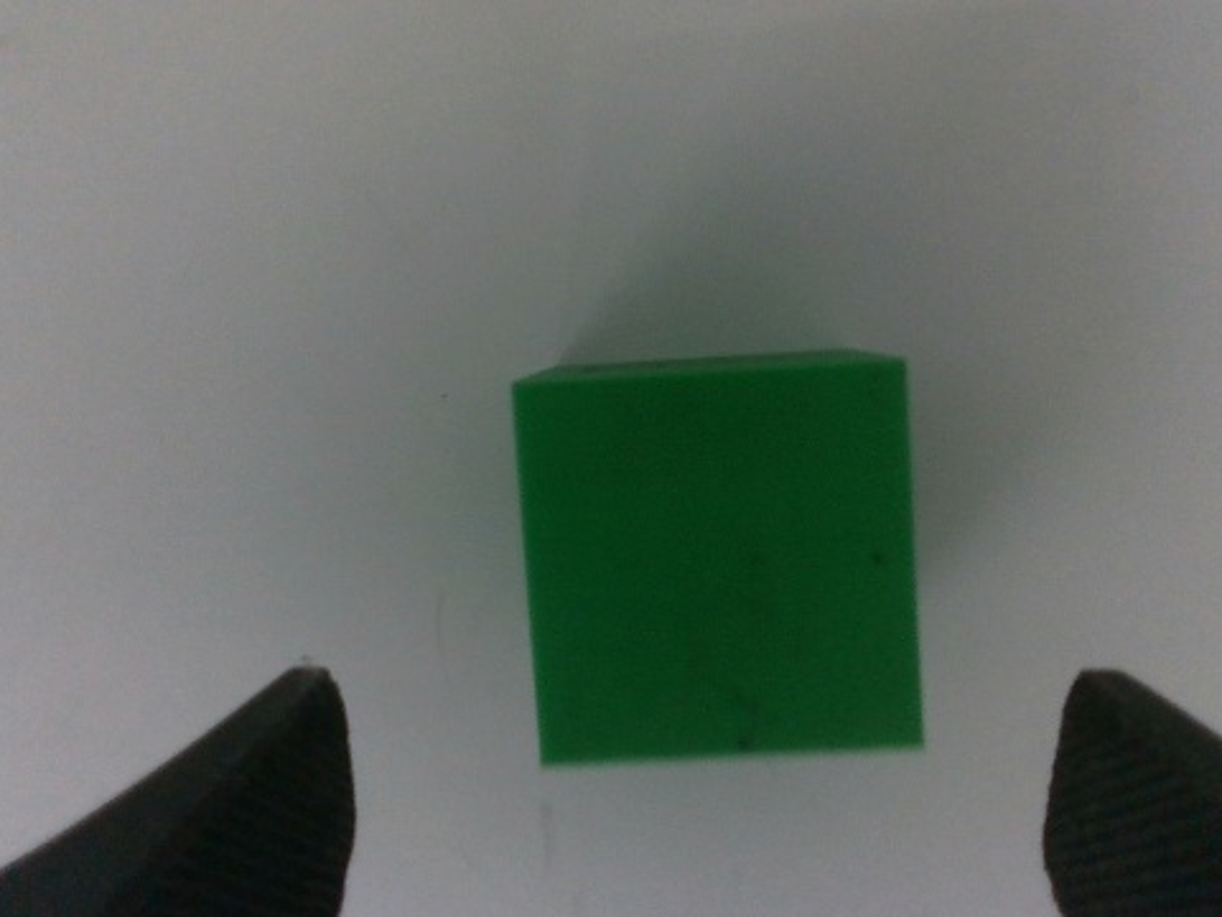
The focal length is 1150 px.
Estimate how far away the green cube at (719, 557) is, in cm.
14.9
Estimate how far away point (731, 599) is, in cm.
14.7
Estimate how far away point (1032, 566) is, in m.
0.192
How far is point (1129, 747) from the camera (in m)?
0.101
